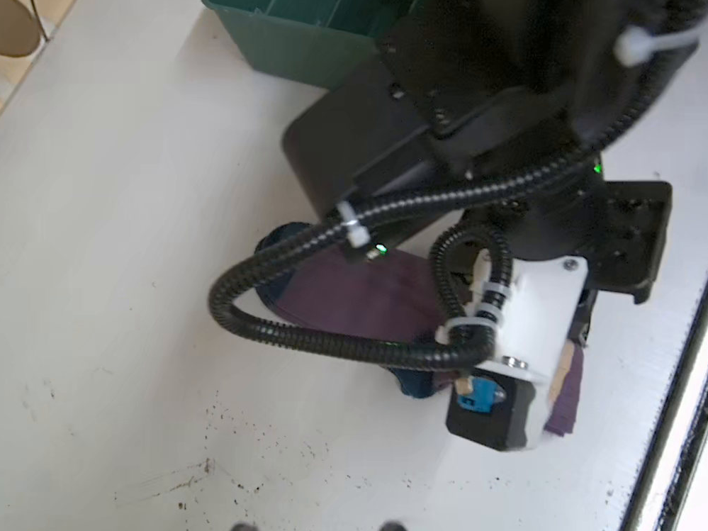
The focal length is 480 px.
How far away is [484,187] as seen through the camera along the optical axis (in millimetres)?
184

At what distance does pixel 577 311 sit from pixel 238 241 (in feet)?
0.909

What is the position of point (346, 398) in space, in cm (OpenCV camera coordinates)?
(-0.7, 9.4, 35.3)

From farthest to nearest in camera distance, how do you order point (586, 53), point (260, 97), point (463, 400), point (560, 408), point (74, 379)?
point (260, 97)
point (74, 379)
point (560, 408)
point (463, 400)
point (586, 53)

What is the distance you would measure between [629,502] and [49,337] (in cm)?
48.0

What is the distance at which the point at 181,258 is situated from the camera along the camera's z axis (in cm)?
42.3

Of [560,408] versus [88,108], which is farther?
[88,108]

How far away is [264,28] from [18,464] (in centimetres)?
41.1

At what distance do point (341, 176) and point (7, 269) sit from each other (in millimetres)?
455

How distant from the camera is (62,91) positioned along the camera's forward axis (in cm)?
52.9

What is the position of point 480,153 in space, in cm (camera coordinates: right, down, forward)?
(4.6, -3.8, 17.9)

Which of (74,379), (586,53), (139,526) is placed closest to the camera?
(586,53)

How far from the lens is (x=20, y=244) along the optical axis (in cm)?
46.9

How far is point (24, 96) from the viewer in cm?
54.2

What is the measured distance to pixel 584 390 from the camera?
0.326 metres

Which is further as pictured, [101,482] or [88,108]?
[88,108]

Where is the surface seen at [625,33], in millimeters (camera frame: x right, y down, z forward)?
(69, -55, 129)

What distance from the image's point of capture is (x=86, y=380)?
40.2 cm

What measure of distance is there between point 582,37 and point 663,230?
13.8 cm

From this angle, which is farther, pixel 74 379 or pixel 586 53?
pixel 74 379

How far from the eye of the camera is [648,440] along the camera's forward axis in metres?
0.310

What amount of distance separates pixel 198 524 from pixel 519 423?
0.256m

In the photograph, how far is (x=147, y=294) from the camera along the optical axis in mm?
418
